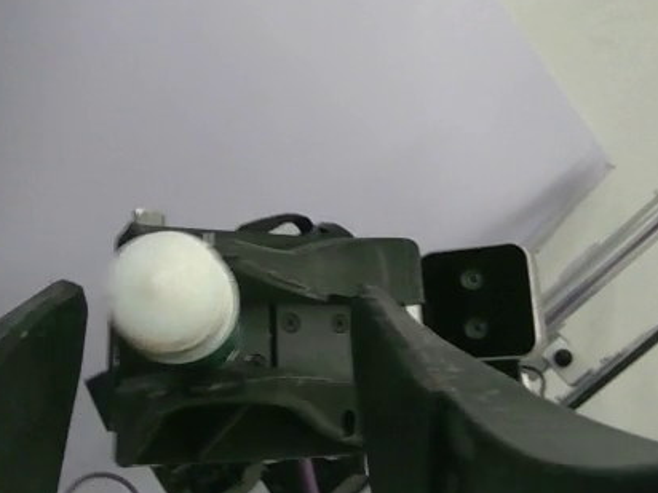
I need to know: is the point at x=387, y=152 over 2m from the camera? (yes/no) No.
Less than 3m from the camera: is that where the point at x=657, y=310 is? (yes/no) Yes.
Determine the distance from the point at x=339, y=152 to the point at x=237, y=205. Around 0.141m.
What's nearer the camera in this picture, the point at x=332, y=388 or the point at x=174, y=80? The point at x=332, y=388.
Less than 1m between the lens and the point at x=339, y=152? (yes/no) Yes.
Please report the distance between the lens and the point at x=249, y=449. Around 0.200m.
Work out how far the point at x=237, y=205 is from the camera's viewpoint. Around 0.844m.
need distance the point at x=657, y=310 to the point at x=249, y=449 Around 1.120m.
